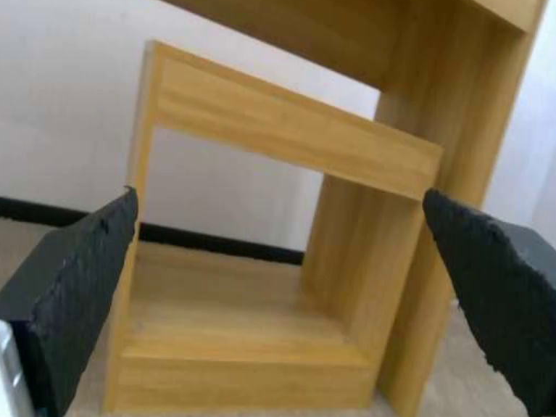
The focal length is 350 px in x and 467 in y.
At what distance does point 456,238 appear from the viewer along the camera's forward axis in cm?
11.0

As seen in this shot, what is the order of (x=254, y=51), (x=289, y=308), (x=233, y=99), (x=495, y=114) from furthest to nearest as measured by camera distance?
1. (x=254, y=51)
2. (x=289, y=308)
3. (x=495, y=114)
4. (x=233, y=99)

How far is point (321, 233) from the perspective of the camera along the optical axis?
3.523ft

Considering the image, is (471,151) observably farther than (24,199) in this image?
No

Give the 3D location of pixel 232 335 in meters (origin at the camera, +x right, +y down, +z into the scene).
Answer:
(-0.097, 0.200, 0.738)

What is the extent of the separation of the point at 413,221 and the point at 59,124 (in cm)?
101.0

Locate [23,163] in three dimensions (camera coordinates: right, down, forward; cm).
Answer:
(-77.0, -10.2, 100.9)

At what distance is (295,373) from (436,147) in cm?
45.7

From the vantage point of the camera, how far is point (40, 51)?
3.165 ft

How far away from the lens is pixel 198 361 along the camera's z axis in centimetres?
64.0

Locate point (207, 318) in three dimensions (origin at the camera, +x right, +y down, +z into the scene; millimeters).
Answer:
(-153, 177, 755)

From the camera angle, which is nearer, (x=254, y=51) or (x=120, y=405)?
(x=120, y=405)

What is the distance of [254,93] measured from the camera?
1.864 ft

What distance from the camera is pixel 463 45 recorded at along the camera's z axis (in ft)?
2.629

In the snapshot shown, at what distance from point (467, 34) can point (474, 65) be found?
0.210 feet

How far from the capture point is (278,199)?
1.373 meters

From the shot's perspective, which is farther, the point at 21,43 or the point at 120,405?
the point at 21,43

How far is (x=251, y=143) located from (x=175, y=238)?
751 mm

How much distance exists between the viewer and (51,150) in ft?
3.389

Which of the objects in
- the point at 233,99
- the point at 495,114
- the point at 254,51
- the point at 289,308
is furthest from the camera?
the point at 254,51

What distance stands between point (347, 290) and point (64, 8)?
99.3 centimetres

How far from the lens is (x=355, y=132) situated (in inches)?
26.06

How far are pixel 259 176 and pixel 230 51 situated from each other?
1.147 feet
